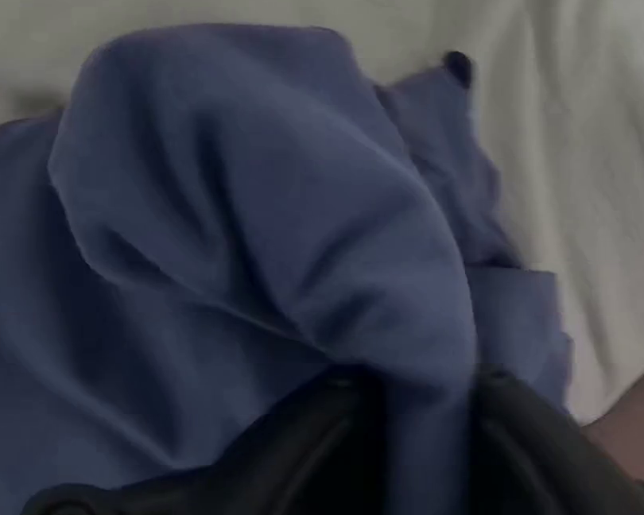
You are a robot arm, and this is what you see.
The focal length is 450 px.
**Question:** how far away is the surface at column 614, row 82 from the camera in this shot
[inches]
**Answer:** The depth is 7.4 inches.

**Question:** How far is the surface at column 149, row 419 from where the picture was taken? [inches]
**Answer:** Its depth is about 5.9 inches.

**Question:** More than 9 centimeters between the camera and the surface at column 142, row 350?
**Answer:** Yes

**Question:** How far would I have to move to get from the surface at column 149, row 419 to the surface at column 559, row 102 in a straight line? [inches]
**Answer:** The distance is about 8.5 inches.

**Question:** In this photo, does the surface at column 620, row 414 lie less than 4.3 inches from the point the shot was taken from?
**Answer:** No

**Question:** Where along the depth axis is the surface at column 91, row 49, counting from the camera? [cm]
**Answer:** Estimated at 15.1 centimeters.

